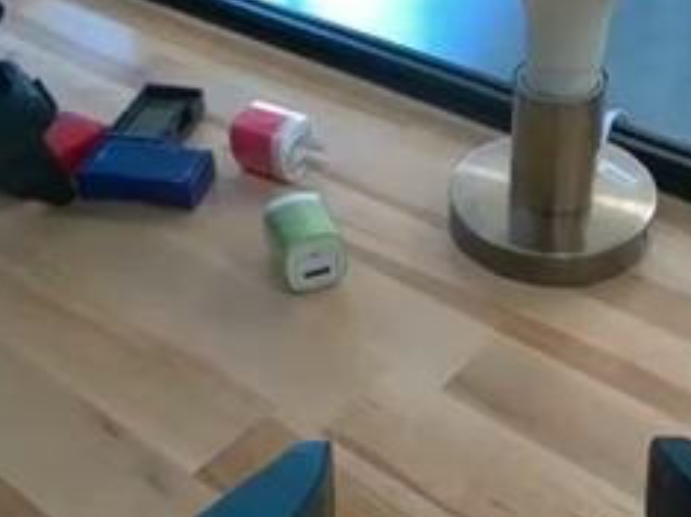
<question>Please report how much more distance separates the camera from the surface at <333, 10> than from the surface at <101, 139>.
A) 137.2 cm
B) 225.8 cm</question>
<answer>B) 225.8 cm</answer>
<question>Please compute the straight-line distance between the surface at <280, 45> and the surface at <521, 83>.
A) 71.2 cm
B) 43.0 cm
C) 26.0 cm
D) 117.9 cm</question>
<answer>C) 26.0 cm</answer>
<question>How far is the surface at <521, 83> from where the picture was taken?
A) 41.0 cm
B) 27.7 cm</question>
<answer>A) 41.0 cm</answer>
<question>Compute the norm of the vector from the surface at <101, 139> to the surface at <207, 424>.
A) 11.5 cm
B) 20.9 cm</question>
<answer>B) 20.9 cm</answer>
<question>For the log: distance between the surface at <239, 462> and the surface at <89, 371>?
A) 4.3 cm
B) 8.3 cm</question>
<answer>B) 8.3 cm</answer>
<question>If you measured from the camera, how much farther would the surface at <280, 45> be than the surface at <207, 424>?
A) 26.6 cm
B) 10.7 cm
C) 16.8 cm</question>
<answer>A) 26.6 cm</answer>
